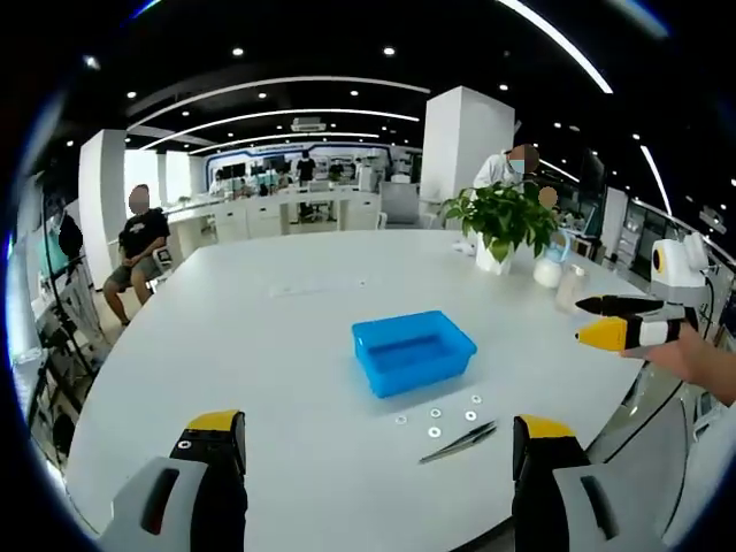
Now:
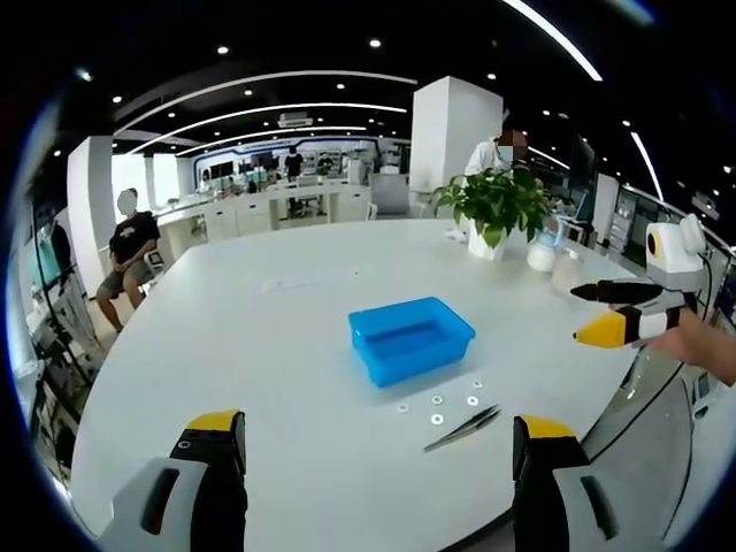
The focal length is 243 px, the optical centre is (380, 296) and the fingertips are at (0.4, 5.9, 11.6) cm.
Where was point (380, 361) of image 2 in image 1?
[381, 373]
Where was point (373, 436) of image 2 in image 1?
[371, 445]
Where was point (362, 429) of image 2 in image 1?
[361, 438]
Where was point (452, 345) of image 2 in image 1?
[453, 360]
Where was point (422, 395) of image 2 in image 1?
[421, 407]
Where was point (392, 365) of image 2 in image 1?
[394, 377]
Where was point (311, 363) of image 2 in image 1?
[314, 371]
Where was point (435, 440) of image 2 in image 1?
[431, 452]
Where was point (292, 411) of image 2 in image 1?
[294, 416]
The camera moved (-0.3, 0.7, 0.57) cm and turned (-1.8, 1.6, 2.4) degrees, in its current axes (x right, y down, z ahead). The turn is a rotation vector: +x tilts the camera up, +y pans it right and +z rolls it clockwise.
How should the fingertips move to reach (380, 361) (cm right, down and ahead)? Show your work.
In image 1: (381, 373)
Lens distortion: small
With the camera's turn undone = (381, 373) rotated by (1.8, -1.6, -2.4) degrees = (377, 365)
Shift in y = 365 - 361 = 4 px, too small to triangulate
Depth by eye ≈ 29.7 cm
Right of the camera ≈ -0.1 cm
Down from the camera ≈ 8.2 cm
From the fingertips = (right, down, depth) - fingertips = (-0.1, 8.2, 29.7) - (0.4, 5.9, 11.6) = (-0.5, 2.3, 18.1) cm
If I closed now, would that point be between the fingertips? no
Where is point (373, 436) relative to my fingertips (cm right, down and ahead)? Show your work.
In image 1: (371, 445)
Lens distortion: too large to triangulate
Depth by eye ≈ 25.5 cm
Right of the camera ≈ -0.9 cm
Down from the camera ≈ 16.7 cm
From the fingertips = (right, down, depth) - fingertips = (-0.9, 16.7, 25.5) - (0.4, 5.9, 11.6) = (-1.3, 10.8, 13.9) cm
If I closed now, would that point be between the fingertips? no
